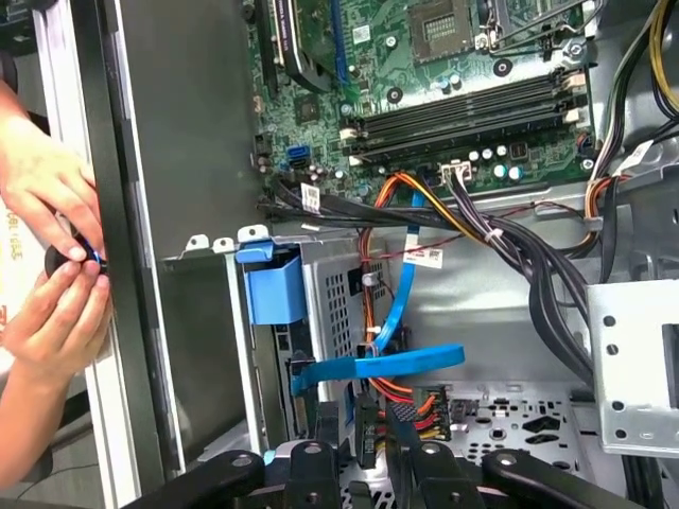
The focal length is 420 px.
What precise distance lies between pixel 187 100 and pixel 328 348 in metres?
0.18

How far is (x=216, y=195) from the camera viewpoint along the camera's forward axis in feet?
0.96

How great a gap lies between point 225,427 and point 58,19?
486mm

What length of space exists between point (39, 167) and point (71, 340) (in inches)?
6.99

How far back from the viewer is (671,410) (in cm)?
13.9

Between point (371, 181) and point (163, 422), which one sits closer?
point (163, 422)

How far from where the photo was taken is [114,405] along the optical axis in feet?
1.58

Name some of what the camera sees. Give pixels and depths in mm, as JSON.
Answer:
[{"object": "blue carrier", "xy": [271, 286], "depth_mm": 199}]

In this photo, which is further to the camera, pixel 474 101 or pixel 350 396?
pixel 474 101

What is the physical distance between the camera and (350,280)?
0.26 metres

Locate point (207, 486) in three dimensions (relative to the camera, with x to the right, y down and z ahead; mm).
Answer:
(-31, 54, 98)

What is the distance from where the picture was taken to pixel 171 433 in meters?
0.22

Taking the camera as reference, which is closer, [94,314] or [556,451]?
[556,451]

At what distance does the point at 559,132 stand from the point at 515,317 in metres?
0.13

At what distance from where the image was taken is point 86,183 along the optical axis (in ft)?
1.40

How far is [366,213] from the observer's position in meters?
0.26

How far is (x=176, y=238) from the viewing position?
0.24m

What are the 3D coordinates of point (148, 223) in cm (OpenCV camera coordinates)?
(-9.6, -1.8, 21.4)
